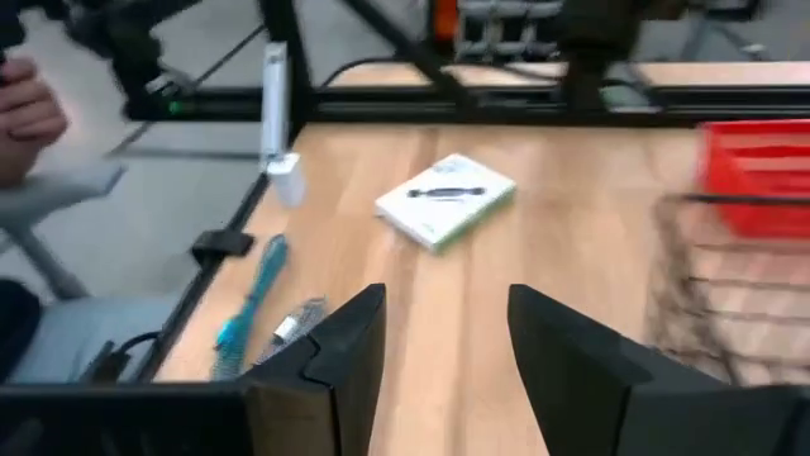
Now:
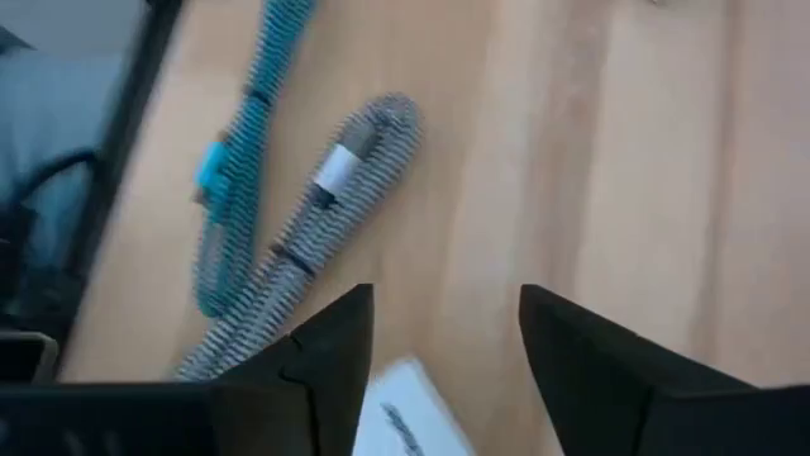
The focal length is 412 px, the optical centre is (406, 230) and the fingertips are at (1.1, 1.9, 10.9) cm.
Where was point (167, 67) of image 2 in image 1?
[207, 291]
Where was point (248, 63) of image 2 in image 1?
[249, 287]
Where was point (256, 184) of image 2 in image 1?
[246, 338]
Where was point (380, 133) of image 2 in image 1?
[309, 312]
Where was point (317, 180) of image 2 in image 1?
[275, 332]
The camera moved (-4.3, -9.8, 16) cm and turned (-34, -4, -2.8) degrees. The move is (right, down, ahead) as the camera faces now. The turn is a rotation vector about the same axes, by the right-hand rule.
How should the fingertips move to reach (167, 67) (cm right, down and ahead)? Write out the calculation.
In image 1: (207, 291)
Lens distortion: small
With the camera's turn undone = (207, 291) rotated by (34, 4, 2.8) degrees = (227, 25)
Disparity in x = 227 - 167 = 60 px
Pixels from centre = 227 - 406 = -179 px
Depth = (focal length * move right - pixels from centre * move ahead) / disparity = (412 * (-4.3) - (-179) * 16) / 60 = (-1771.6 - (-2864)) / 60 = 1092.4 / 60 = 18.2 cm
Right of the camera: about -10.7 cm
Down from the camera: about -7.3 cm
From the fingertips = (right, down, depth) - fingertips = (-10.7, -7.3, 18.2) - (1.1, 1.9, 10.9) = (-11.8, -9.2, 7.3) cm
If I closed now, would that point be between the fingertips? no
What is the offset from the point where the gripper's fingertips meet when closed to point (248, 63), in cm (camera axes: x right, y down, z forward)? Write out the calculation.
In image 1: (249, 287)
Lens distortion: small
With the camera's turn undone = (249, 287) rotated by (34, 4, 2.8) degrees = (271, 22)
Disparity in y = 22 - 63 = -41 px
Pixels from centre = 22 - 230 = -208 px
Depth = (focal length * move down - pixels from centre * move ahead) / disparity = (412 * (-9.8) - (-208) * 16) / (-41) = (-4037.6 - (-3328)) / (-41) = -709.6 / (-41) = 17.3 cm
Right of the camera = (x - centre x) * depth / focal length = (248 - 406) * 17.3 / 412 = -6.6 cm
Down from the camera = (y - centre y) * depth / focal length = (63 - 230) * 17.3 / 412 = -7.0 cm
From the fingertips = (right, down, depth) - fingertips = (-6.6, -7.0, 17.3) - (1.1, 1.9, 10.9) = (-7.7, -8.9, 6.4) cm
If I closed now, would that point be between the fingertips? no
